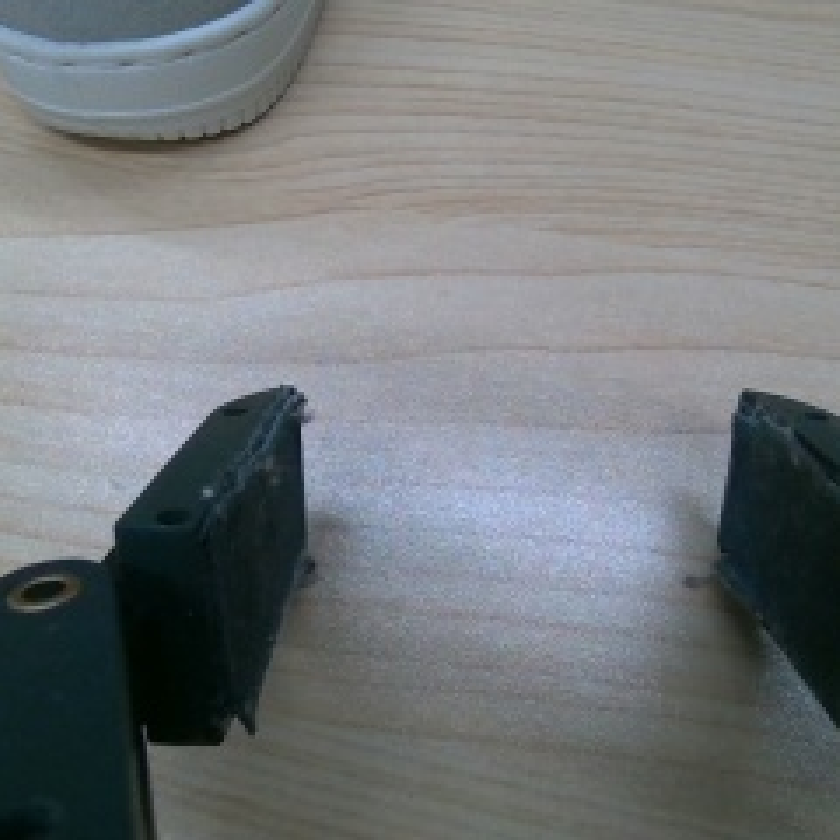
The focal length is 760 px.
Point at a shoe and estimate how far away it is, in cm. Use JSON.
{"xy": [124, 68], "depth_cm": 12.7}
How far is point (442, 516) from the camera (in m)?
0.110
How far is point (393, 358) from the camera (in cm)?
12.3
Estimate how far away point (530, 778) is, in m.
0.093
